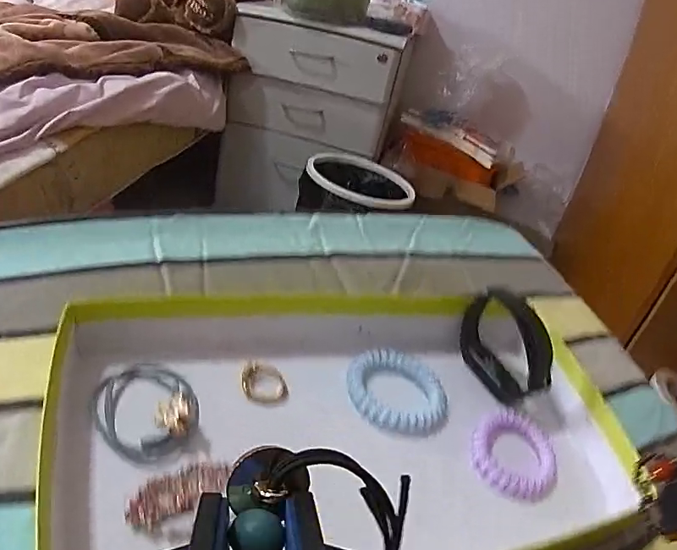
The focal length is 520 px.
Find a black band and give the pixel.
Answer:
(508,351)

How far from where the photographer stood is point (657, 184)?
3.173ft

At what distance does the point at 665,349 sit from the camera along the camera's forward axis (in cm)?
89.0

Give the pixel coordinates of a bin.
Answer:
[355, 184]

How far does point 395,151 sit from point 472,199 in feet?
0.849

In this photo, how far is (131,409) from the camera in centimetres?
22.0

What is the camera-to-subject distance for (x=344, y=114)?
1.199m

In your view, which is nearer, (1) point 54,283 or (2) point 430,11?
(1) point 54,283

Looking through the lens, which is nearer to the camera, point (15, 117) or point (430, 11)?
point (15, 117)

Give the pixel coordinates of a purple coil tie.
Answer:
[514,455]

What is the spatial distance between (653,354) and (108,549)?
40.91 inches

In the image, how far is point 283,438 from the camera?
0.229 metres

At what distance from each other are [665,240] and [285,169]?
2.945 ft

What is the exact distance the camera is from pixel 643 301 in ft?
2.949

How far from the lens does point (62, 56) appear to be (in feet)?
2.748

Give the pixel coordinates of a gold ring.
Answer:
(264, 381)

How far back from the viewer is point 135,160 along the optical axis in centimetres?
97.6

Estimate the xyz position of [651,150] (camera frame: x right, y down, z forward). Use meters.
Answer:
(0.732, -0.321, 1.036)

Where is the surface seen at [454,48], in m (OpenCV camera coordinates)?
(0.369, -0.705, 1.476)

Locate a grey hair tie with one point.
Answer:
[144, 413]

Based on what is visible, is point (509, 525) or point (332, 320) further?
point (332, 320)

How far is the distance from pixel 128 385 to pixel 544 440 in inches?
8.86

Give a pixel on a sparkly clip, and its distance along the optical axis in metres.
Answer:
(173, 493), 0.186 metres
